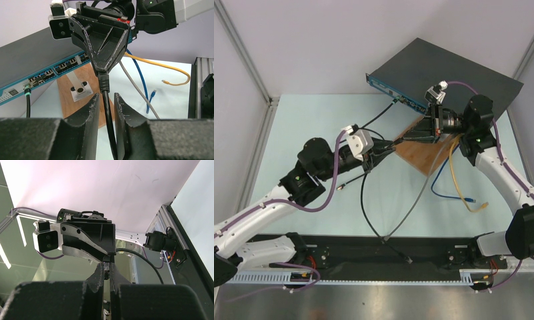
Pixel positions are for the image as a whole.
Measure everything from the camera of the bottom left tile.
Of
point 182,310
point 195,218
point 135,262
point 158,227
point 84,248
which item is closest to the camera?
point 182,310

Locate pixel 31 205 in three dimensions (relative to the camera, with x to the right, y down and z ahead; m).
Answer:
(-0.498, -0.229, 0.837)

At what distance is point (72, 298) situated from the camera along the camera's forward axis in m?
0.032

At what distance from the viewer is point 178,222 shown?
2.080 feet

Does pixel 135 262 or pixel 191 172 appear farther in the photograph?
pixel 135 262

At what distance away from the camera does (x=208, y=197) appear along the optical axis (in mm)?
482

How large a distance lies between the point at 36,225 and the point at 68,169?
1.742ft

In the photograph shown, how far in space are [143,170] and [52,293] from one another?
743mm

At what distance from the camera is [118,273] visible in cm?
10.0

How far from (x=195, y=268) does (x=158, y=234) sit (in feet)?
0.627

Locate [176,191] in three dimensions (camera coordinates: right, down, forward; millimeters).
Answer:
(370, -272, 708)

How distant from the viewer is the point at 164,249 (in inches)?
23.35

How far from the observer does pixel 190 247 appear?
522 millimetres

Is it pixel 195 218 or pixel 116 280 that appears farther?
pixel 195 218

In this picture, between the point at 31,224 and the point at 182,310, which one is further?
the point at 31,224

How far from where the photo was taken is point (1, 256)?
102.0 cm

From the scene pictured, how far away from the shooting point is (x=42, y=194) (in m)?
0.774

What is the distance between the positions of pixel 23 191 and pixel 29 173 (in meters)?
0.130

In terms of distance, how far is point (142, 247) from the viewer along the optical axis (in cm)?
93.1

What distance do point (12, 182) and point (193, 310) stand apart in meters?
0.971

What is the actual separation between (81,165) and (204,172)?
55.1cm

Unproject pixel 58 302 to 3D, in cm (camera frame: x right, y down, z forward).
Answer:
(-1.2, 1.5, 3.1)

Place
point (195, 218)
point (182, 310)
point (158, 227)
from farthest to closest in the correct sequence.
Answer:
point (158, 227)
point (195, 218)
point (182, 310)
